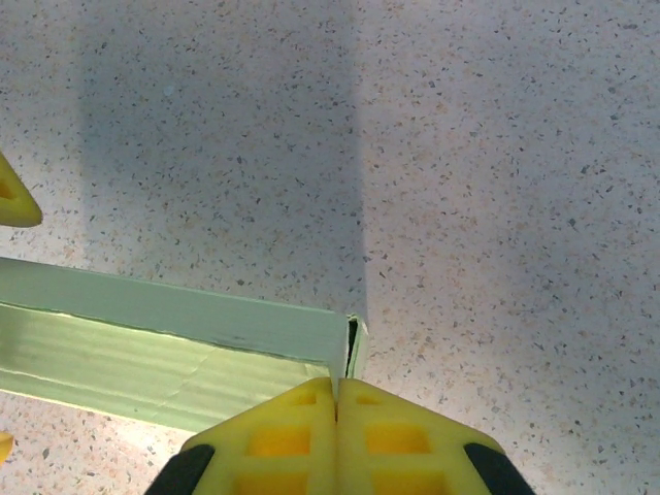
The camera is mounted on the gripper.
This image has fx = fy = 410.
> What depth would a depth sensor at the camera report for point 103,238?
The z-distance from the camera to point 103,238 is 24.0 centimetres.
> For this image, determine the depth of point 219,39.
The depth of point 219,39 is 26.5 centimetres.
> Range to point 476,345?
The camera is separated from point 476,345 by 20.4 centimetres.
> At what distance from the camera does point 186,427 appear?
Point 186,427 appears at a camera distance of 11.3 centimetres.
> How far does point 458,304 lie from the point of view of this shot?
Point 458,304 lies at roughly 21.0 centimetres from the camera.
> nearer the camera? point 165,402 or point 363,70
Between point 363,70 and point 165,402, the nearer to the camera turns out to be point 165,402.
